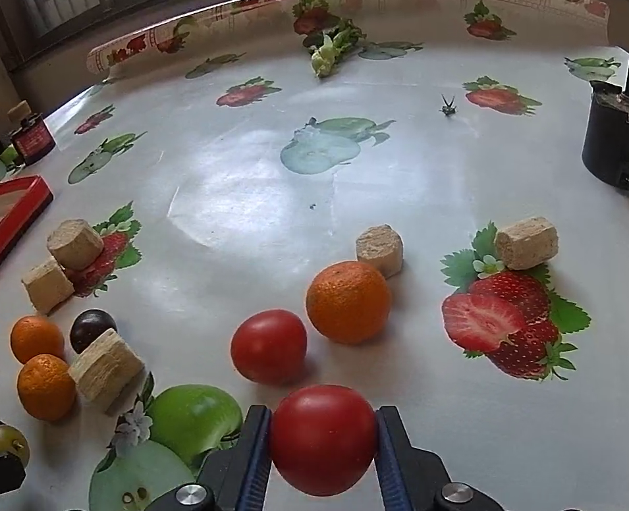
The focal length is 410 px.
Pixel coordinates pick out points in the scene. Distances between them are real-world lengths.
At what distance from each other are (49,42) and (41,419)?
2306mm

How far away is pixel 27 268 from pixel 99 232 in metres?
0.079

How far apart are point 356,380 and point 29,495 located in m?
0.182

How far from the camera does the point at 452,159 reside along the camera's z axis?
0.891ft

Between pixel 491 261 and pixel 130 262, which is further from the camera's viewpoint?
pixel 130 262

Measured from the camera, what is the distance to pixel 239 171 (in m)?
0.306

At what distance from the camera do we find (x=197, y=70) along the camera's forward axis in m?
0.574

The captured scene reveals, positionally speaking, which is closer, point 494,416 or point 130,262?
point 494,416

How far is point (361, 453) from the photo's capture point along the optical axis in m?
0.099

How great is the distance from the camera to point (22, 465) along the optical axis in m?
0.128

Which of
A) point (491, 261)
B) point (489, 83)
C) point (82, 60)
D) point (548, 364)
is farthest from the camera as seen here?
point (82, 60)

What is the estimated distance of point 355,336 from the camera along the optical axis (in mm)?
168

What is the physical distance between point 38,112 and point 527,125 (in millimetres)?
2397

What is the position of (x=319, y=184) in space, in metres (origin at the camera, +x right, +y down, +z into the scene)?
(0.003, -0.048, 0.273)

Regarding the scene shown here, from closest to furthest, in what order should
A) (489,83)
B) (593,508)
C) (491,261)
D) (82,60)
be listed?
(593,508), (491,261), (489,83), (82,60)

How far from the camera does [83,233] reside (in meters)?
0.252

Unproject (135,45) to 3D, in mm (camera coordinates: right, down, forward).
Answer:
(-303, -371, 583)

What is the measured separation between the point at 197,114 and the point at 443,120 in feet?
0.847

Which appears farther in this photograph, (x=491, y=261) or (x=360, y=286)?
(x=491, y=261)

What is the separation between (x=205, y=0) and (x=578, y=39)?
1.302 metres

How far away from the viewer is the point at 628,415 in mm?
125

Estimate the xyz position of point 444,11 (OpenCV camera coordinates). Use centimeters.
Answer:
(19.4, -38.3, 52.0)

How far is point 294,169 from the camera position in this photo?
293 mm
